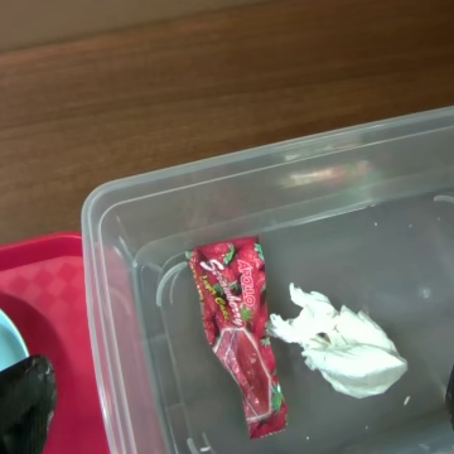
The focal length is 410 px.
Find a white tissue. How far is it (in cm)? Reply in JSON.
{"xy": [343, 347], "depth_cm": 26.3}
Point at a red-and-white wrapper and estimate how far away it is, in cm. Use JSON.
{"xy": [244, 333], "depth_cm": 28.0}
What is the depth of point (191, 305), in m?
0.299
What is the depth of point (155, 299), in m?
0.299
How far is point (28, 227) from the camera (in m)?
0.323
